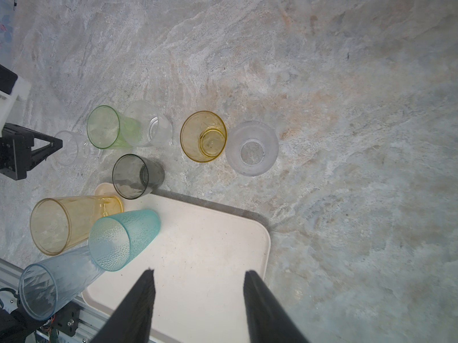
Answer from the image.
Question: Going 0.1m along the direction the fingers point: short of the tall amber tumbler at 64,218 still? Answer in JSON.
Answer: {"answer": true}

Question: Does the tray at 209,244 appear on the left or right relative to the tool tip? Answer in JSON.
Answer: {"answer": "right"}

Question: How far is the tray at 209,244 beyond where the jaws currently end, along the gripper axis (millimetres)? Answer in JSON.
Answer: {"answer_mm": 214}

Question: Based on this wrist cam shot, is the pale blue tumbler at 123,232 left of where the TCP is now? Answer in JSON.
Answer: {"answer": true}

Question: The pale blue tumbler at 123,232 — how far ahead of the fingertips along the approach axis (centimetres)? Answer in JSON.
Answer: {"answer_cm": 16.0}

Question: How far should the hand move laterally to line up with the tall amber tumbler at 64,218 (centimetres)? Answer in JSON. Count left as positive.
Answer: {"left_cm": 21.4}

